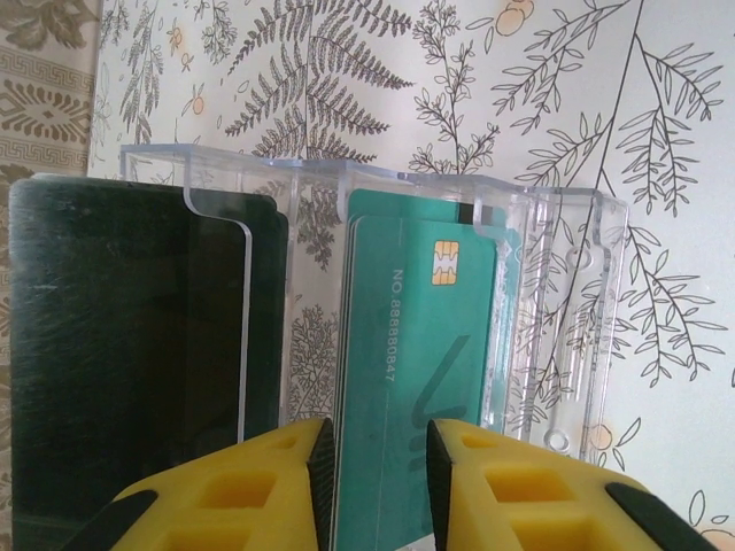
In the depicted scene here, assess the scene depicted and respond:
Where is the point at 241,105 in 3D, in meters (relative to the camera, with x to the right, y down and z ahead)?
(-0.063, -0.084, 0.217)

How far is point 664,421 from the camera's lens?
0.134 metres

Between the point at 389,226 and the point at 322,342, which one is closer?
the point at 389,226

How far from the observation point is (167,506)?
6.1 centimetres

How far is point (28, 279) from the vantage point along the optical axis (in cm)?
9.1

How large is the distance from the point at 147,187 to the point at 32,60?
0.900 ft

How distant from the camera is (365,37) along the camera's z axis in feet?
0.592

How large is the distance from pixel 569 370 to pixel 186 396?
117 millimetres

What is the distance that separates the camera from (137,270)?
0.099 m

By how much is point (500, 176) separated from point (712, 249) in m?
0.066

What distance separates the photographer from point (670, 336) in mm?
133

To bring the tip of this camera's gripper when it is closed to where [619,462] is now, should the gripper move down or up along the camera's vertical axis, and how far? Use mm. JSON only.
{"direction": "down", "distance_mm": 25}

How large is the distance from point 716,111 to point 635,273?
0.163ft

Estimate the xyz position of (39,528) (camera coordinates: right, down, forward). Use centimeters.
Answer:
(-7.2, 5.5, 9.6)

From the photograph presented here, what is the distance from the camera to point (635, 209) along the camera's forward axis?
136mm

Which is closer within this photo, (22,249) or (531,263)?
(22,249)

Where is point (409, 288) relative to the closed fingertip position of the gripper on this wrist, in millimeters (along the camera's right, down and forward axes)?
(7, -31, 13)

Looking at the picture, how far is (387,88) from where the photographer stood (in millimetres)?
176

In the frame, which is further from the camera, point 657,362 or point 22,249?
point 657,362

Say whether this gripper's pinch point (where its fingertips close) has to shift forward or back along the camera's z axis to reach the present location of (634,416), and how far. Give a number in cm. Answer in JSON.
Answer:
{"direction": "forward", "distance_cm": 4.5}

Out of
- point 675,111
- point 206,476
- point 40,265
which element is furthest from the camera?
point 675,111

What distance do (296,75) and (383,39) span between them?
44 millimetres

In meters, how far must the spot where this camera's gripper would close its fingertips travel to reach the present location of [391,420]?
0.014

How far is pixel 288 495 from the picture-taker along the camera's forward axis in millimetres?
64

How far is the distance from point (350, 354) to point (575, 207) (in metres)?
0.093

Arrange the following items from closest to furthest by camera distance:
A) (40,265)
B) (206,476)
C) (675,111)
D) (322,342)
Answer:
(206,476), (40,265), (675,111), (322,342)

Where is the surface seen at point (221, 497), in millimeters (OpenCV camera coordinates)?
(-25, 37, 73)
